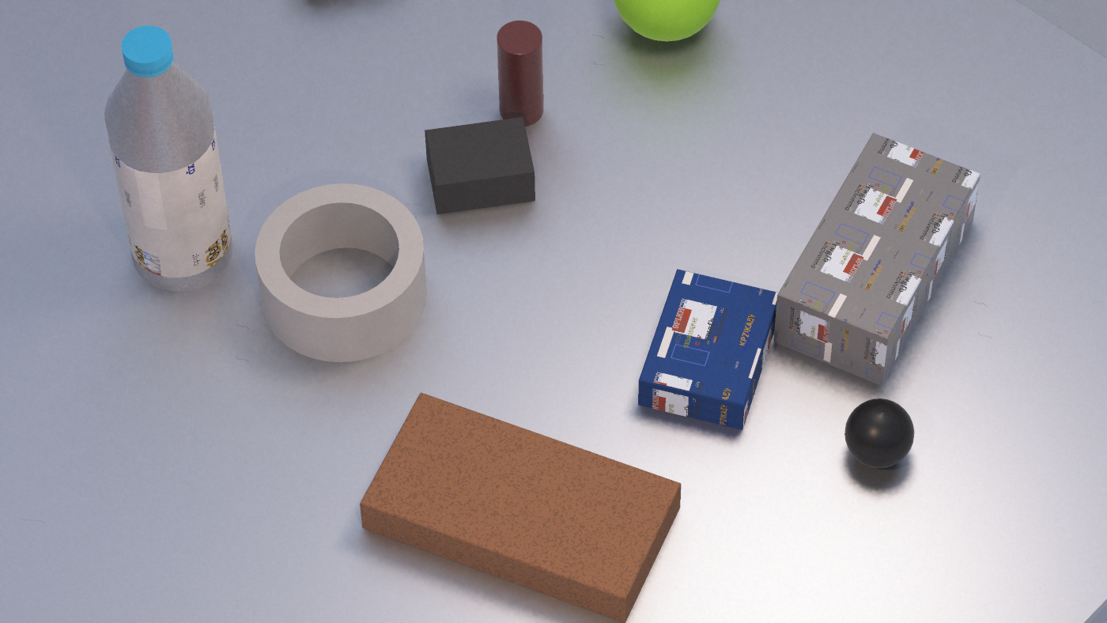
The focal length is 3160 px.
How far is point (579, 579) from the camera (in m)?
1.885
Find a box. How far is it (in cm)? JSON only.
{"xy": [480, 165], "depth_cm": 206.8}
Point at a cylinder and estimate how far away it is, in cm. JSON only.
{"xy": [520, 71], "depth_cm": 208.1}
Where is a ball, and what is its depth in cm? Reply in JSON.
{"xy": [879, 433], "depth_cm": 193.2}
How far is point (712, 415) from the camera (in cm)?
197.7
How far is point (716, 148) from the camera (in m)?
2.115
